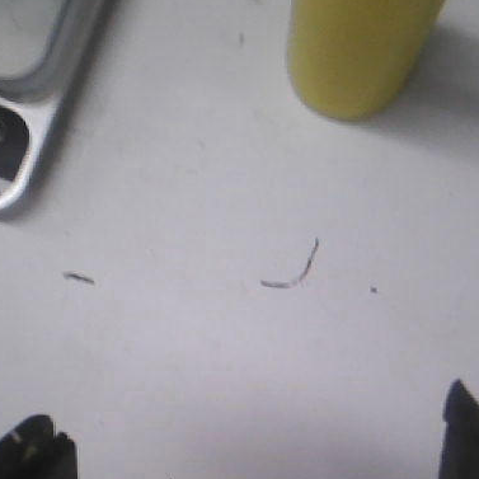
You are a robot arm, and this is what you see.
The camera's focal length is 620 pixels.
Q1. If you push the bottle seen at (355, 45) sideways from its left side, as seen from the camera, does it move away from the gripper or toward the gripper?
A1. away from the gripper

Q2. Swiping the bottle seen at (355, 45) toward the gripper: left or right, from the camera's view?
A2. left

